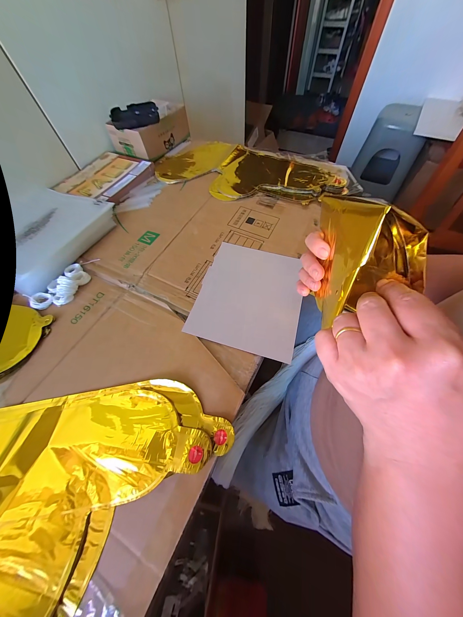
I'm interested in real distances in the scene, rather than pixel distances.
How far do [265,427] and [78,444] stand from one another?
310 millimetres

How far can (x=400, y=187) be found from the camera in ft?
4.697

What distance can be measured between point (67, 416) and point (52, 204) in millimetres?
464

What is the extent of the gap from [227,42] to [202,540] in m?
2.096

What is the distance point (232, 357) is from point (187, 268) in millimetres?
179

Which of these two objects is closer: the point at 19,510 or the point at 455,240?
the point at 19,510

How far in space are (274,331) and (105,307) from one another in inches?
10.75

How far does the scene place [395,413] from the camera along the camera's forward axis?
12.1 centimetres

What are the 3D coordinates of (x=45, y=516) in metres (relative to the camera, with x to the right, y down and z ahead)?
(-0.194, 0.217, 0.212)

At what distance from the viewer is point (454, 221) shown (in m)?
0.695

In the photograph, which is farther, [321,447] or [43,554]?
[321,447]

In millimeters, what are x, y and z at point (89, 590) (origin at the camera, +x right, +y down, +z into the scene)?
(-132, 264, 190)

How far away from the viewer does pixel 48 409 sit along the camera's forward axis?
0.840 feet

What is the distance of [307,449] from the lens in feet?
1.038

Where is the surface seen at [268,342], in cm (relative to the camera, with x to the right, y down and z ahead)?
(5.4, 5.0, 29.5)

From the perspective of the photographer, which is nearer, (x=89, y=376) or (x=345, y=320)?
(x=345, y=320)

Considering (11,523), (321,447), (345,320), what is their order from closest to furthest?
1. (345,320)
2. (11,523)
3. (321,447)

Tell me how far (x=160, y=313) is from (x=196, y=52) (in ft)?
5.165

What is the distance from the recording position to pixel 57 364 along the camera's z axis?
0.955 ft

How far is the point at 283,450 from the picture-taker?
0.361m

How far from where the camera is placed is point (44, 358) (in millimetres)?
295

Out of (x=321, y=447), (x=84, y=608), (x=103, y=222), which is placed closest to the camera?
(x=84, y=608)

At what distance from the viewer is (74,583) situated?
0.642ft
